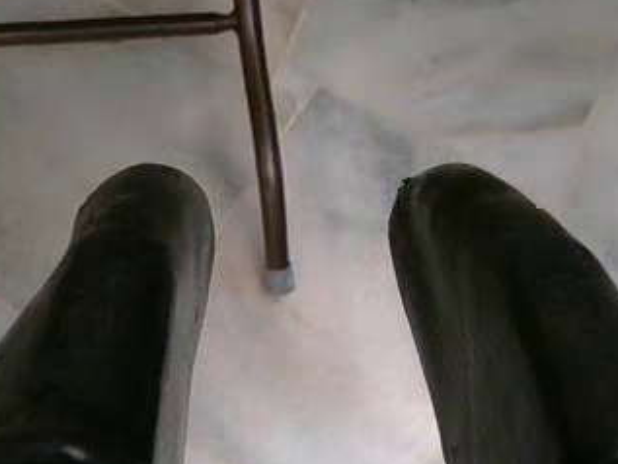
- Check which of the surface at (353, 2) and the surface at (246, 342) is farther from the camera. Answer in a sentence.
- Of the surface at (353, 2) and the surface at (246, 342), the one farther from the camera is the surface at (353, 2).
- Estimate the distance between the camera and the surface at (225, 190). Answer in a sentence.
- From the viewpoint of this photo, the surface at (225, 190) is 73.1 centimetres away.
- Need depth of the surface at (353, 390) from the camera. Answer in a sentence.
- From the viewpoint of this photo, the surface at (353, 390) is 67.4 centimetres away.
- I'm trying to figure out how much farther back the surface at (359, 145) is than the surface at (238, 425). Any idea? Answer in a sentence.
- Behind the surface at (238, 425), at a greater camera distance, sits the surface at (359, 145), by 11.4 centimetres.
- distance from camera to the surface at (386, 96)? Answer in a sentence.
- Along the camera's viewing axis, the surface at (386, 96) is 79.3 centimetres out.
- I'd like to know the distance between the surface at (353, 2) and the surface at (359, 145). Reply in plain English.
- Straight-line distance, the surface at (353, 2) to the surface at (359, 145): 16.4 centimetres.
